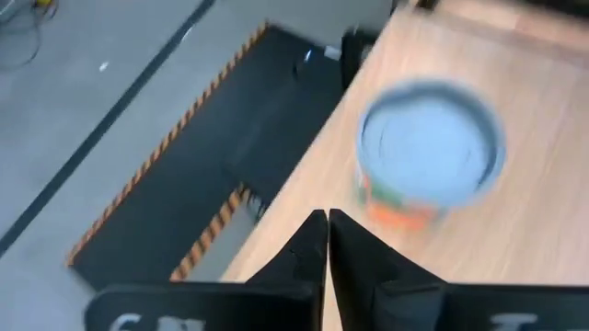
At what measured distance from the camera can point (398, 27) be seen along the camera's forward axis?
22.5cm

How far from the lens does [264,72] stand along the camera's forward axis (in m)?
1.447

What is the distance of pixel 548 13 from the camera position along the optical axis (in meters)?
0.375

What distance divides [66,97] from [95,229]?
81.4cm

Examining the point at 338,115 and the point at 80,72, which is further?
the point at 80,72

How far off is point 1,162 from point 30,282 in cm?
69.1

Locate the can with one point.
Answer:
(432, 148)

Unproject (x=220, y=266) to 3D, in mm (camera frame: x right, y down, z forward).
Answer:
(-300, 381, 1159)

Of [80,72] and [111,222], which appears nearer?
[111,222]

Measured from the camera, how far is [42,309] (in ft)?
3.987

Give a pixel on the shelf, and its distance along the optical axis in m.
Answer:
[534, 211], 0.169 m

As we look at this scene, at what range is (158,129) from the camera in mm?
1446

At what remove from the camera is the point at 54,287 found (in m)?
1.242

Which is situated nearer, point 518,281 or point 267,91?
point 518,281

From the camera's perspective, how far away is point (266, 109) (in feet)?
2.641

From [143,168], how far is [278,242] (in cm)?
136.3

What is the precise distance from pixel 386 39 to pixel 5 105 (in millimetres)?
2222

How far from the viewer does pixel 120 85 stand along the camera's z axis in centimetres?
158.1

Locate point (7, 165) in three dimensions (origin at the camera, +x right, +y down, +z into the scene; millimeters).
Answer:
(-1472, -14, 1500)
